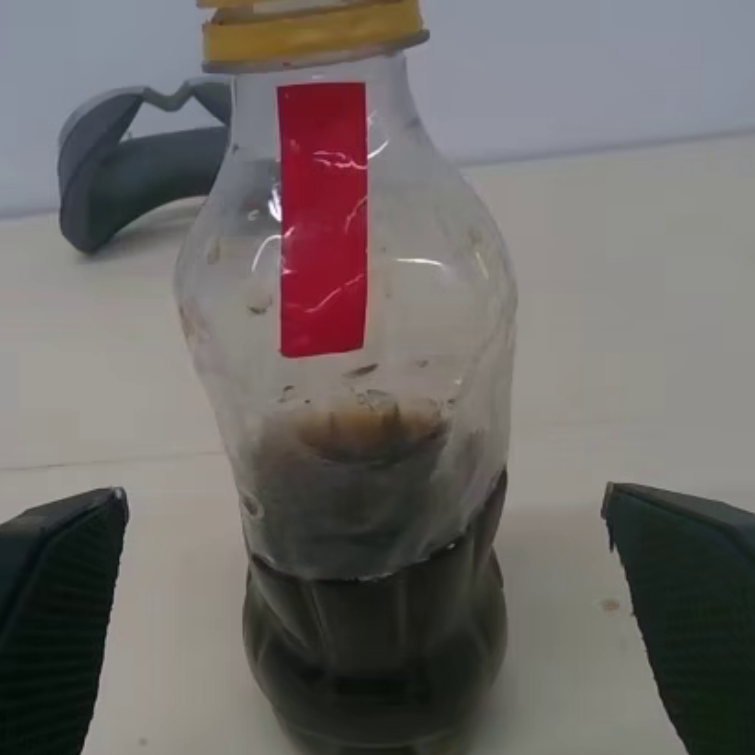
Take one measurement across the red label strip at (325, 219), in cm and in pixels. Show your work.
Real size ~ 1.2 cm
Opposite edges: (282, 220), (365, 219)
Size in pixels = sqrt((365 - 282)**2 + (220 - 219)**2) = 83 px
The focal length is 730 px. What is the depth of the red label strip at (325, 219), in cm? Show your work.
Depth = focal length * real size / size in pixels = 730 * 1.2 / 83 = 10.6 cm
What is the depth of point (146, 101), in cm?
46.8
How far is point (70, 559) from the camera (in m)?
0.080
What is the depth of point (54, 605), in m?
0.074
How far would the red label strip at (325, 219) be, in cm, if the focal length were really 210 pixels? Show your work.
Depth = focal length * real size / size in pixels = 210 * 1.2 / 83 = 3.0 cm
